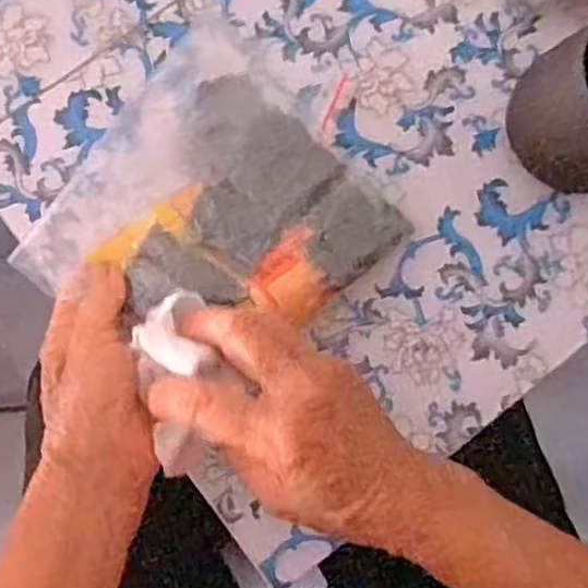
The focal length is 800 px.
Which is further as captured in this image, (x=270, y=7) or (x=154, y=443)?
(x=270, y=7)

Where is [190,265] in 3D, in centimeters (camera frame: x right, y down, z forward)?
(-5.4, -1.5, 40.7)

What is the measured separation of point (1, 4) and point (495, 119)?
0.294 m

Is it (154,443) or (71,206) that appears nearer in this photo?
(154,443)

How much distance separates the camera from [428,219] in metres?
0.455

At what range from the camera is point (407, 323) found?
1.468 feet

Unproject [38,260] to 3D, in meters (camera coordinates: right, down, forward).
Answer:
(-0.141, -0.019, 0.430)

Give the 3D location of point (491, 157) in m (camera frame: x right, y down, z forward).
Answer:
(0.111, -0.079, 0.466)

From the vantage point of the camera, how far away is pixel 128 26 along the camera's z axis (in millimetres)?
456

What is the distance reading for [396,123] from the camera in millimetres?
463

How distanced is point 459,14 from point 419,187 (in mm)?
110

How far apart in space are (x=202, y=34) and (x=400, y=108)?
4.83 inches

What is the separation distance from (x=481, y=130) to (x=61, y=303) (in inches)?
10.03

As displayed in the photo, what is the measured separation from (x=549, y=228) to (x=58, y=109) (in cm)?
28.5

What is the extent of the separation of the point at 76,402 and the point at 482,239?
0.787 ft

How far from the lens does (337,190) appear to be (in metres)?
0.426

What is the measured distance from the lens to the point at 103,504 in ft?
1.137

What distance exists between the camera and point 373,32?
47.0 cm

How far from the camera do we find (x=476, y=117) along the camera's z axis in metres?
0.467

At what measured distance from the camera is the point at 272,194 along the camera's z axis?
0.424m
